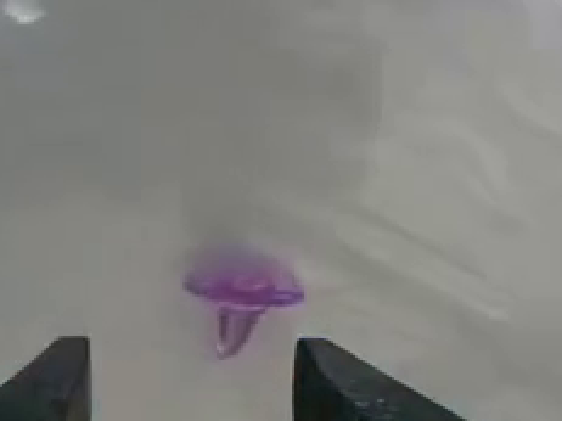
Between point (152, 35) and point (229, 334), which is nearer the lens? point (152, 35)
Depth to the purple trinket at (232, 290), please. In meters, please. 0.167 m
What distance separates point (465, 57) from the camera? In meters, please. 0.164 m
